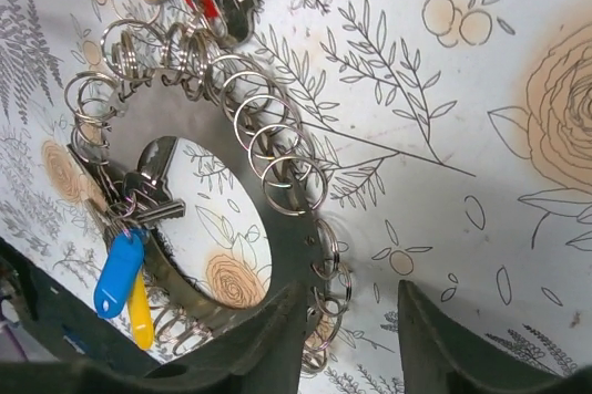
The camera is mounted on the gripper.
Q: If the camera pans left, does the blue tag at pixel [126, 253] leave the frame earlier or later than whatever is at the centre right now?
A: later
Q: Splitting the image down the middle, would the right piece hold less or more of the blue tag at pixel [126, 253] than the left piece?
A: less
